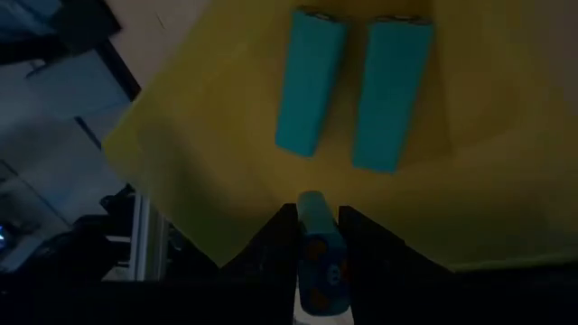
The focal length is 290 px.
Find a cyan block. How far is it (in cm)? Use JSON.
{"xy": [318, 34], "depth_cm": 12.5}
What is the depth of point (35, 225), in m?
3.242
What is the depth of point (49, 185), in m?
2.654
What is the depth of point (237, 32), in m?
0.158
